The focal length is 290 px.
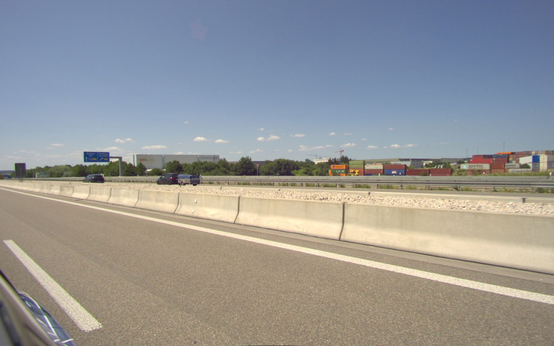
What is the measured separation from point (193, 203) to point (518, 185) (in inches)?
798

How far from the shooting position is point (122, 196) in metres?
14.4

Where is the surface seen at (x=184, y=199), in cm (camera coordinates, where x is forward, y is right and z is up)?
(1071, -327, -98)

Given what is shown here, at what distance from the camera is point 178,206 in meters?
10.9

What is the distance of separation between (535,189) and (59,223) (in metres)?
25.1

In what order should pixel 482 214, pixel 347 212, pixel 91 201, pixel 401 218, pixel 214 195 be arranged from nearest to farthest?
pixel 482 214 → pixel 401 218 → pixel 347 212 → pixel 214 195 → pixel 91 201

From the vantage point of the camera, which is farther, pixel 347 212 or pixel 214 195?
pixel 214 195

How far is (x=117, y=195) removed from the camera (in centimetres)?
1489

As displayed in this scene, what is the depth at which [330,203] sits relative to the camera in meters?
6.60

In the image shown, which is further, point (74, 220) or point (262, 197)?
point (74, 220)

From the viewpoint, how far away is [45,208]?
13604 mm

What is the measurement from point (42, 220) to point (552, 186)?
84.7ft

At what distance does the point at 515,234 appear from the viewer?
177 inches

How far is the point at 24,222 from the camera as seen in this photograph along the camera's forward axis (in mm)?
9432

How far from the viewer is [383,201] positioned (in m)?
6.70

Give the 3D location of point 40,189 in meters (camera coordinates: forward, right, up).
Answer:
(27.60, -22.25, -1.65)

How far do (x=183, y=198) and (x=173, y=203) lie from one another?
75cm

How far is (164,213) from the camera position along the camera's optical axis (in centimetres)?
1120

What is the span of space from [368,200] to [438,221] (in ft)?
6.52

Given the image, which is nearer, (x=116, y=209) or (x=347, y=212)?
(x=347, y=212)

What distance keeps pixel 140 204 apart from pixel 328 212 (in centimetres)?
952

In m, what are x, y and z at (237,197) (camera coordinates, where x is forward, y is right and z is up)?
(8.73, -1.08, -0.74)

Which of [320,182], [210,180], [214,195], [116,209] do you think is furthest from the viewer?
[210,180]
